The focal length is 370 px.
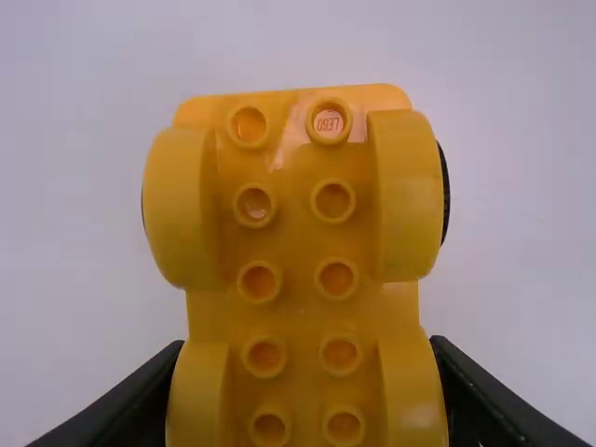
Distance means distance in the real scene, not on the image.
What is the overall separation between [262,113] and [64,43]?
6.66 inches

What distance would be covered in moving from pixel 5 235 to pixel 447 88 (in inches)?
9.30

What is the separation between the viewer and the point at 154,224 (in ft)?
0.21

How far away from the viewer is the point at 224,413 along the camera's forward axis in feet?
0.23

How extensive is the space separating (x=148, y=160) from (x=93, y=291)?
15.6 centimetres

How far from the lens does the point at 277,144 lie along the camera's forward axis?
0.234ft

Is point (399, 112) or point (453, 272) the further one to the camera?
point (453, 272)

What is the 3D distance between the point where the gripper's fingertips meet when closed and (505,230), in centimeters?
12.4

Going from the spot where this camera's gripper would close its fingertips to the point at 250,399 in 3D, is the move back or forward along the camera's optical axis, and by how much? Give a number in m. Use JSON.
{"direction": "back", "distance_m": 0.019}

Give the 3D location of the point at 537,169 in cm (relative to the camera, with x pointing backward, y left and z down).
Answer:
(-16.5, -10.6, -2.7)

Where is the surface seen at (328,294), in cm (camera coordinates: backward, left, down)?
(-7.2, -0.4, 1.3)

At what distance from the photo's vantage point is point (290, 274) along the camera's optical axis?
74 millimetres

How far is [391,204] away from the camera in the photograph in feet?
0.21

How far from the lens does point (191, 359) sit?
0.242ft

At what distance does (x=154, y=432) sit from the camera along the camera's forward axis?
7.2 centimetres

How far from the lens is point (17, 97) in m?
0.18

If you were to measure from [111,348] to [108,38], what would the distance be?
158 millimetres

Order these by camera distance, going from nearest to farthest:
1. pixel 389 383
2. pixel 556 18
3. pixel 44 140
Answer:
pixel 389 383
pixel 556 18
pixel 44 140

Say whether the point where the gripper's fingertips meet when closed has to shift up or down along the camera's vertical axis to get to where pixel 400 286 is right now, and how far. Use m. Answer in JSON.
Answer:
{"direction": "up", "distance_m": 0.022}

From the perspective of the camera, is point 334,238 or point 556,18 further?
point 556,18

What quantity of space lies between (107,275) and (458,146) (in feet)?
0.61

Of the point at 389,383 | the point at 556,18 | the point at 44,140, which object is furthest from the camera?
the point at 44,140

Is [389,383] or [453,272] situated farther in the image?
[453,272]

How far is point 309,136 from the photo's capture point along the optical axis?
0.07 m

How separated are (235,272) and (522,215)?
149 millimetres

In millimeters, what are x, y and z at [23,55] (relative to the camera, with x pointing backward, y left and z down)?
(-181, 142, -86)

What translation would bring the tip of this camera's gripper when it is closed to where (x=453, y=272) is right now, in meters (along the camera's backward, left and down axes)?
(-0.079, -0.070, -0.013)
